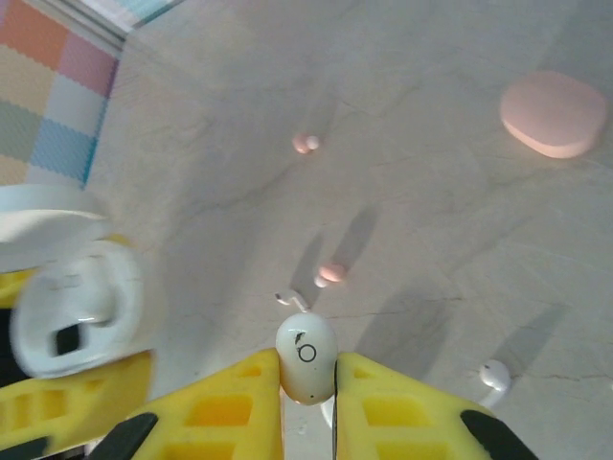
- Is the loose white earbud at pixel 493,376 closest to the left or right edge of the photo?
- right
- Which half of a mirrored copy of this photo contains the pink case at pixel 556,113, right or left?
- left
